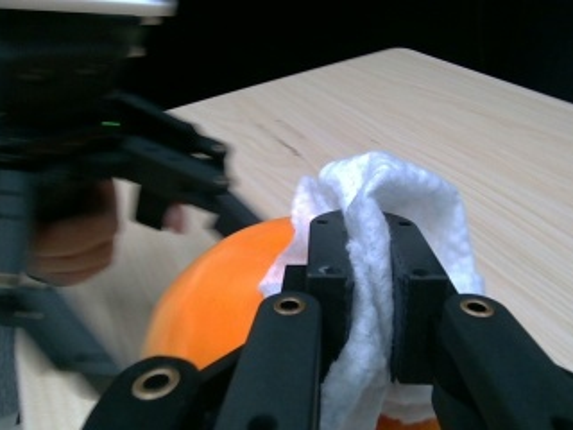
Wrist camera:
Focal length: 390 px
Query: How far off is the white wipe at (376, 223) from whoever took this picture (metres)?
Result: about 0.091 m
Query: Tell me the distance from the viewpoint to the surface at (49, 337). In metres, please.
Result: about 0.116 m
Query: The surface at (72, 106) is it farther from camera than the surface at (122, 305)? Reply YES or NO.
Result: NO
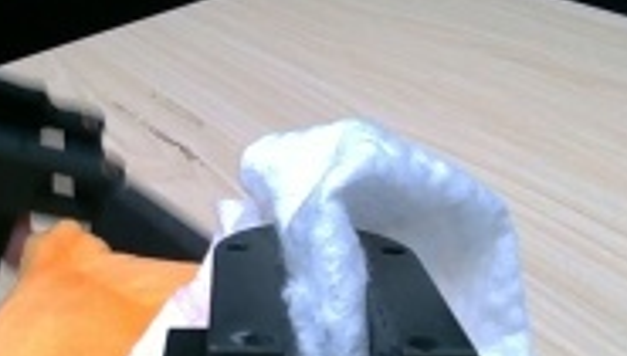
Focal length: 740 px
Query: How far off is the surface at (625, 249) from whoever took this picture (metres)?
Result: about 0.333 m
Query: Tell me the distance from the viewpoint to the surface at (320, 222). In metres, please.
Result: about 0.095 m
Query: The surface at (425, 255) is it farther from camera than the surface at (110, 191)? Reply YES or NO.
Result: NO
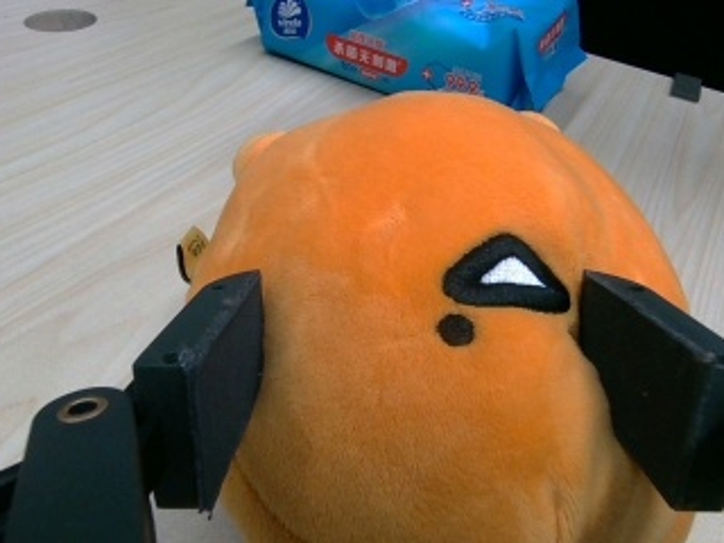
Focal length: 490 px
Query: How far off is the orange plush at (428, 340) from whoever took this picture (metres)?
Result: about 0.083 m
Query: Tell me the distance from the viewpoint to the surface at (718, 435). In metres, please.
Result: about 0.067 m
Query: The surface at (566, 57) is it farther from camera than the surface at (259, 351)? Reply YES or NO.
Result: YES
